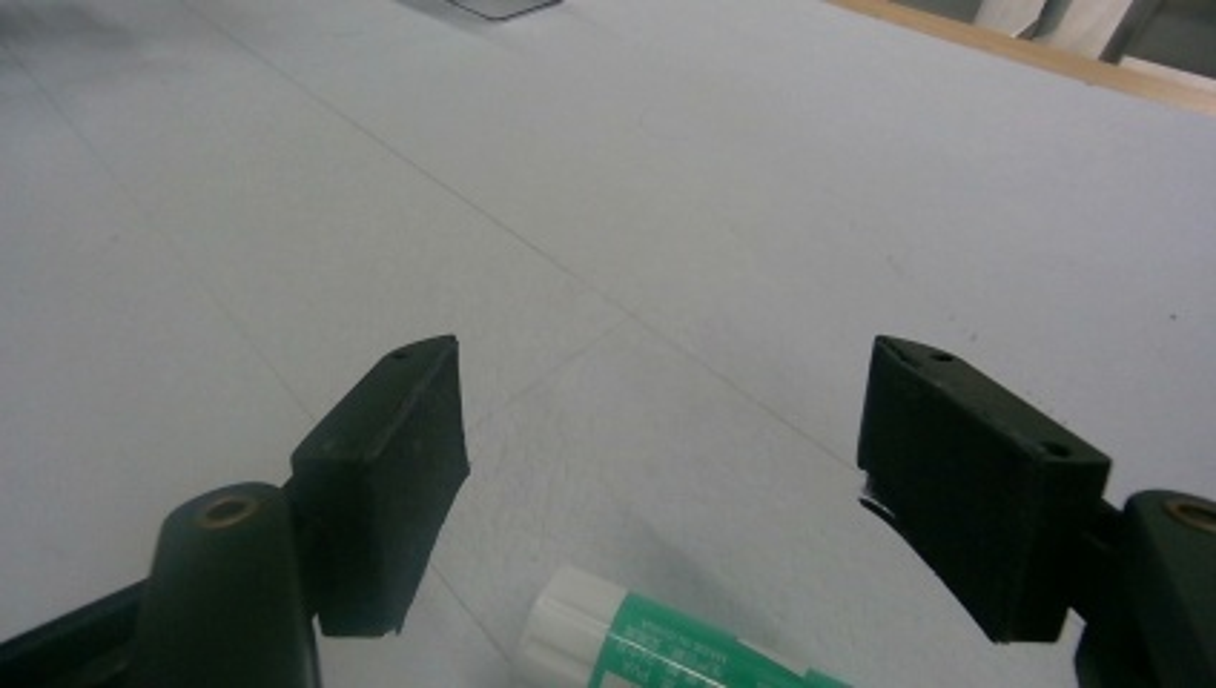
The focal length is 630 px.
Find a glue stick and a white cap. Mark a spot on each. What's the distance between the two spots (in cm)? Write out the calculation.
Glue stick: at (606, 637), depth ≈ 11.1 cm
White cap: at (580, 600), depth ≈ 11.5 cm
Gap in the image plane ≈ 0.7 cm
Depth gap = 11.5 − 11.1 = 0.4 cm
Distance = √(gap in the image plane² + depth gap²) = √(0.7² + 0.4²) = 0.8 cm
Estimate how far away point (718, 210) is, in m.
0.244
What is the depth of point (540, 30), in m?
0.364
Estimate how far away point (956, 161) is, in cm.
27.2
